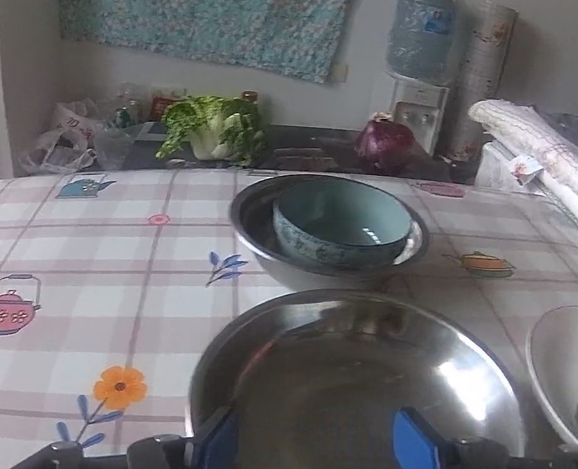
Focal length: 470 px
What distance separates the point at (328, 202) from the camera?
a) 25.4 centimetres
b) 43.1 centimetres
b)

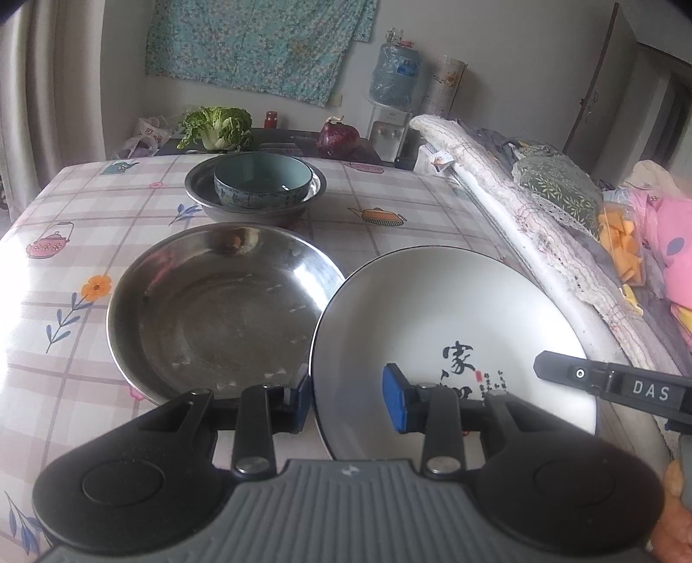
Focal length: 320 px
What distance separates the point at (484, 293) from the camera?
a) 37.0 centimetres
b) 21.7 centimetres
b)

